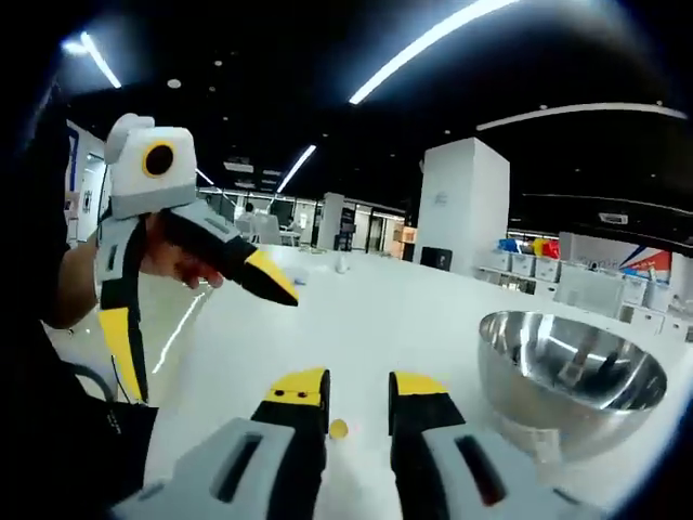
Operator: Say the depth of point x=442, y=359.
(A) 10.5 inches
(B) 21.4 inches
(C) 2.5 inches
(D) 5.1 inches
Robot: A
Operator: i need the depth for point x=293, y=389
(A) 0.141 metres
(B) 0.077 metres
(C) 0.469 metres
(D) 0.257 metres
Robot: B
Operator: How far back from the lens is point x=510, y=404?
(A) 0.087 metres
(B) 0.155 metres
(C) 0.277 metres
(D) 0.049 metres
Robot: A
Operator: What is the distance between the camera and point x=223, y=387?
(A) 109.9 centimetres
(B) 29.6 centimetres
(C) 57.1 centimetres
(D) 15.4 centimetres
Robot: D
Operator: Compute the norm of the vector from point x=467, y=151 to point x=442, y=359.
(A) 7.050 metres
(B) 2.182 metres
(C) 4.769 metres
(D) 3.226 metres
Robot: D
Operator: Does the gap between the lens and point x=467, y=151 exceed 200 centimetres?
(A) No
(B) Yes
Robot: B
